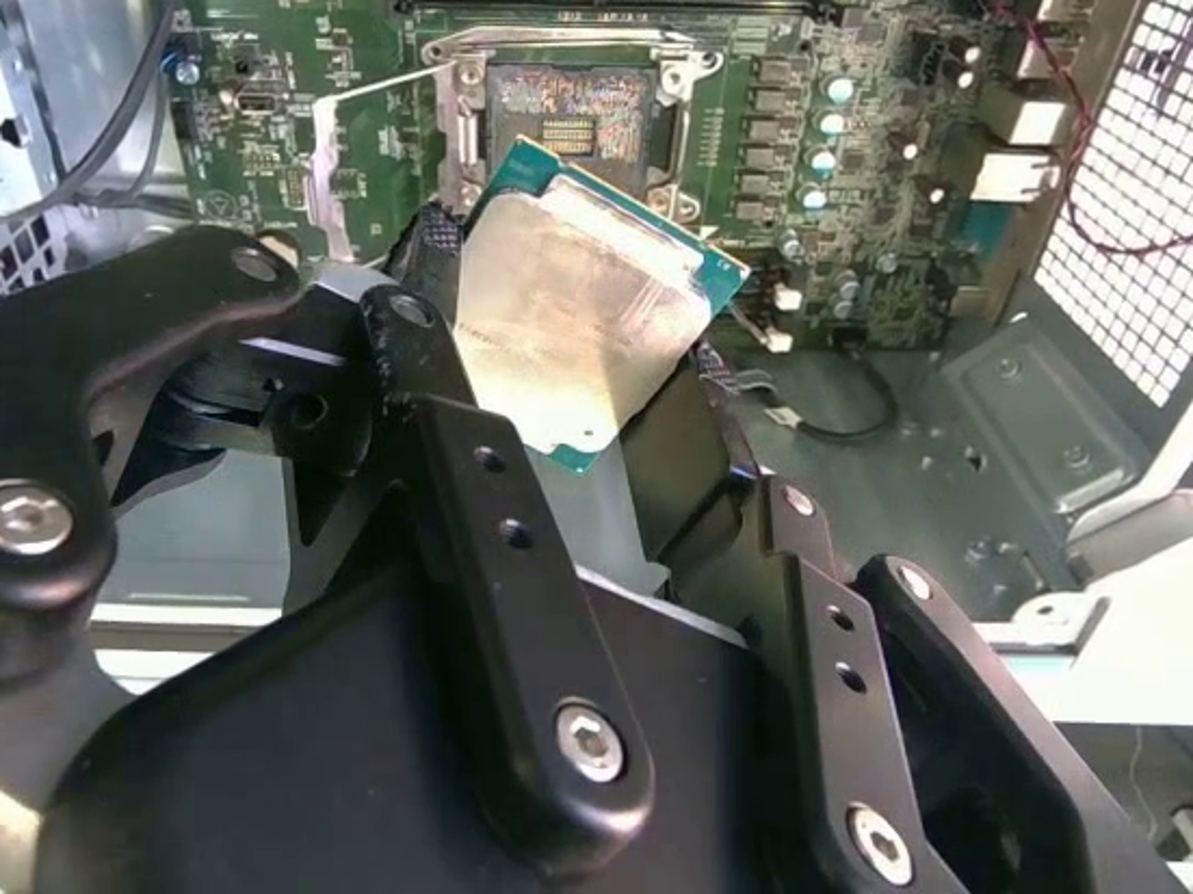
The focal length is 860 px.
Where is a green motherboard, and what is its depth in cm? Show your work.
Location: (758, 44)
Opposite edges: (174, 101), (977, 101)
Span in the image = 977 − 174 = 803 px
Physical span ≈ 28.3 cm
Distance from the camera = focal length × physical span / span in the image = 860 × 28.3 / 803 = 30.3 cm
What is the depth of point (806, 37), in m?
0.288
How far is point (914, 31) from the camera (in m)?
0.285
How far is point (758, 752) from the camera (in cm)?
7.8
